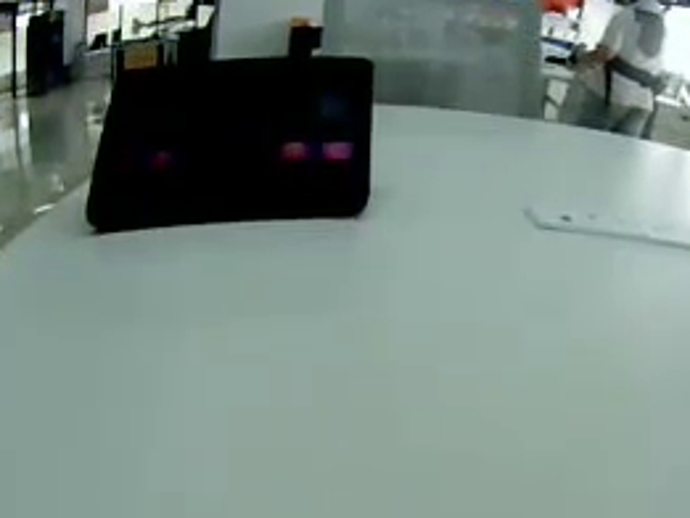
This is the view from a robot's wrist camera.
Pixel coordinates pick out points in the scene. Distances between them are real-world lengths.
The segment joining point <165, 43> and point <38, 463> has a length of 562.1 centimetres.
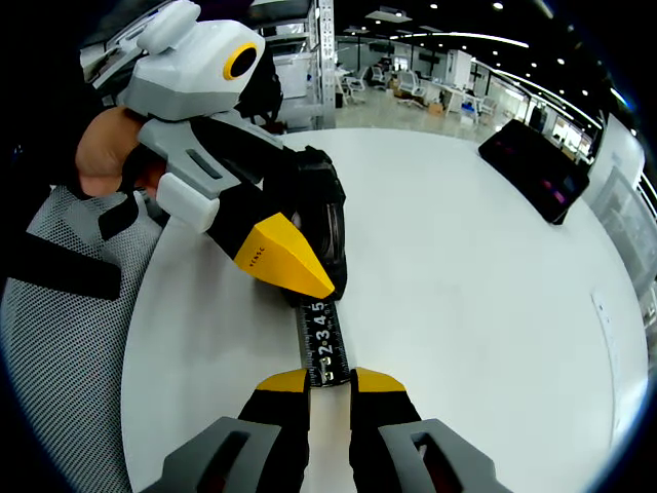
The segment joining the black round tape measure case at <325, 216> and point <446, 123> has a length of 384.3 centimetres.
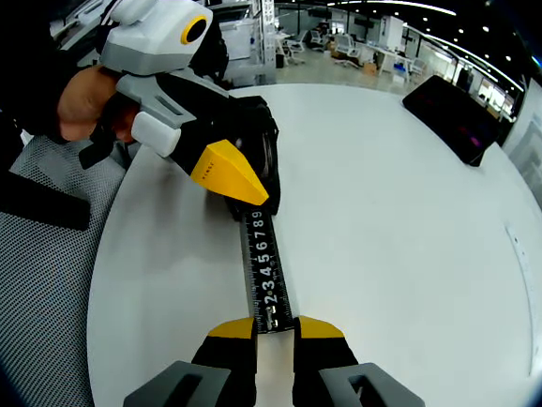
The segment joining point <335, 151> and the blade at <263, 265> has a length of 18.0 centimetres.
